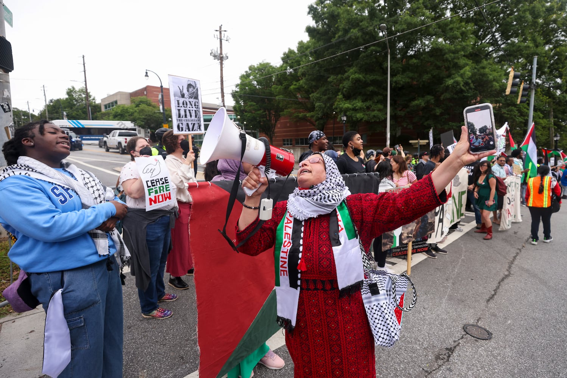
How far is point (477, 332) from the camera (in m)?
3.062
